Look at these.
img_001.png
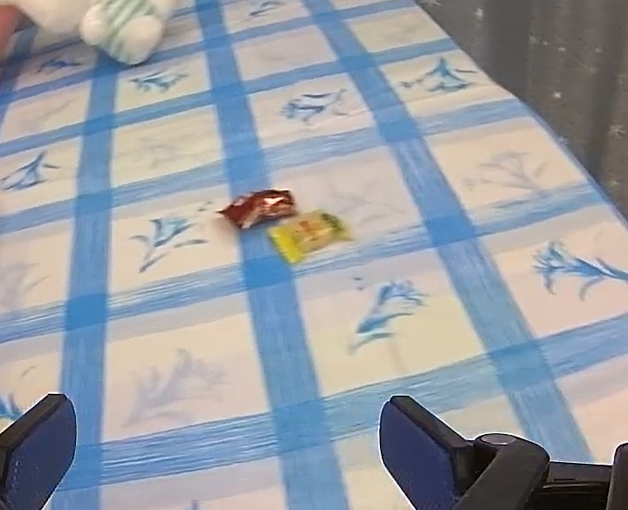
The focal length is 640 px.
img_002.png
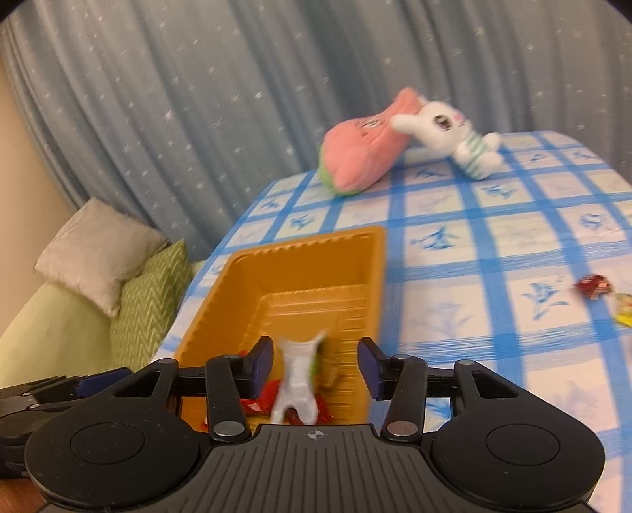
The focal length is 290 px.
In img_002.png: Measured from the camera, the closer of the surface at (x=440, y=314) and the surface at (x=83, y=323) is the surface at (x=440, y=314).
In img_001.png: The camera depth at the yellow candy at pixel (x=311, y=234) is 40 centimeters.
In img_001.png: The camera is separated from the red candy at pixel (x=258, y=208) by 42 centimeters.
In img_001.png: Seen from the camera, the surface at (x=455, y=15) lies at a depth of 95 centimeters.
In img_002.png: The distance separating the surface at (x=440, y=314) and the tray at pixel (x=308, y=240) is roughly 18 centimeters.
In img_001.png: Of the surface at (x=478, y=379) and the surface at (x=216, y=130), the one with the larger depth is the surface at (x=216, y=130).
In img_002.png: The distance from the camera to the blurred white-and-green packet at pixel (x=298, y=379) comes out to 25 centimeters.
